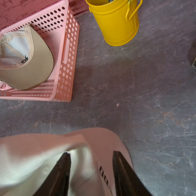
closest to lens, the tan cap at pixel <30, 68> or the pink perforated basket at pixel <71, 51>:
the pink perforated basket
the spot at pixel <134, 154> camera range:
23cm
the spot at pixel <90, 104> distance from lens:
29cm
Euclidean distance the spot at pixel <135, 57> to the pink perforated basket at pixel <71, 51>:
17cm
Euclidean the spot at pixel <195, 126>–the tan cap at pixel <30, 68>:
44cm
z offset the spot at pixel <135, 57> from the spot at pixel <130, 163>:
4cm
